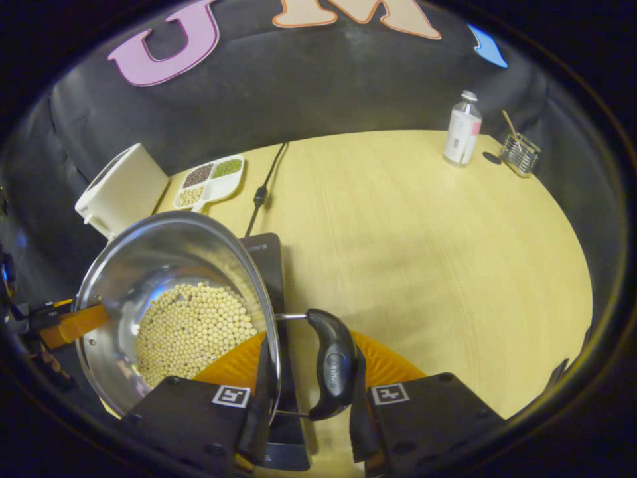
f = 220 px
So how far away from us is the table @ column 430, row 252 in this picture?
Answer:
About 15.4 cm.
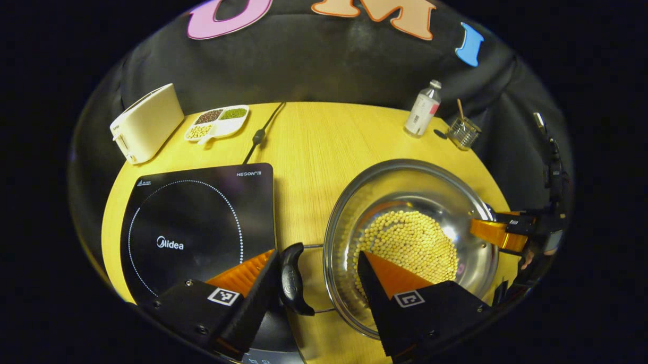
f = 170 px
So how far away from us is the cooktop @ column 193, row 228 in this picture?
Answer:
About 14.4 cm.
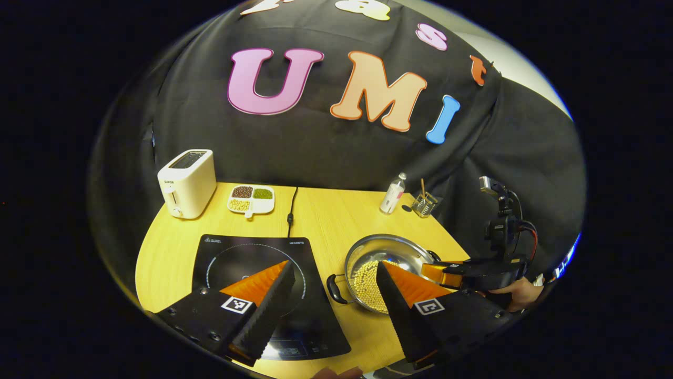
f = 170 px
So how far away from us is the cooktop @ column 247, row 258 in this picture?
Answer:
About 29.4 cm.
